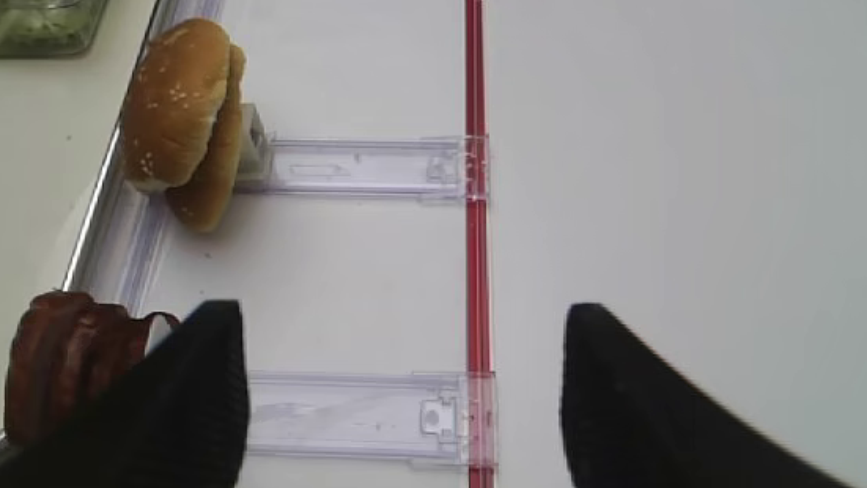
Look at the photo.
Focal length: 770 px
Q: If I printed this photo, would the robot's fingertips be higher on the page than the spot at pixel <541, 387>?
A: yes
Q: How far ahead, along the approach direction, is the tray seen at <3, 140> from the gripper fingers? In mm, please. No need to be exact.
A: 275
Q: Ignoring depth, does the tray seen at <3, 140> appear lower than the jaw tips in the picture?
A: no
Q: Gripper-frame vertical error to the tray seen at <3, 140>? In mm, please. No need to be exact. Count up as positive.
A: -77
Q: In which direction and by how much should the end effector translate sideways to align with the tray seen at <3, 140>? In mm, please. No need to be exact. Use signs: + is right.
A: -208
